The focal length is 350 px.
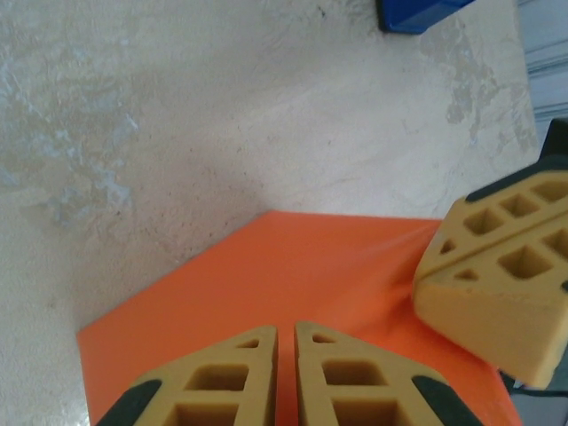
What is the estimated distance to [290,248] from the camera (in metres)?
0.18

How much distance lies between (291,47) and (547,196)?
8.45 inches

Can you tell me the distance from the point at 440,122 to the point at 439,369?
340 mm

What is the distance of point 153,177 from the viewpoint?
215 millimetres

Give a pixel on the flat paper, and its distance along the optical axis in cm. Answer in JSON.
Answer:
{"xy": [292, 266], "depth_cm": 16.2}

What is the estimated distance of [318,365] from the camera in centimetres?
6.8

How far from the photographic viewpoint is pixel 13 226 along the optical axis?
0.581 ft

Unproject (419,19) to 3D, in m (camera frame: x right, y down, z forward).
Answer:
(0.126, -0.173, 0.311)

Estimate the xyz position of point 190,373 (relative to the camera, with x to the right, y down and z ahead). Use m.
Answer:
(-0.018, 0.032, 0.067)

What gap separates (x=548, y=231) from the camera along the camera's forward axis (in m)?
0.10

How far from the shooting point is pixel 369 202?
0.32 meters

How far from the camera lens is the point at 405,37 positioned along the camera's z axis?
1.128ft

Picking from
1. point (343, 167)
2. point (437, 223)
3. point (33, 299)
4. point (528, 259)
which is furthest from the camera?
point (343, 167)

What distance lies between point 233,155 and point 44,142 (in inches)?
4.41

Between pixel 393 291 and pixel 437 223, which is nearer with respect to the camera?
pixel 393 291

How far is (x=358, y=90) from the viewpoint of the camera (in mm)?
310

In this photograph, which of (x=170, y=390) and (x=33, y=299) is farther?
(x=33, y=299)

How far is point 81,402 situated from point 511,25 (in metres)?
0.62
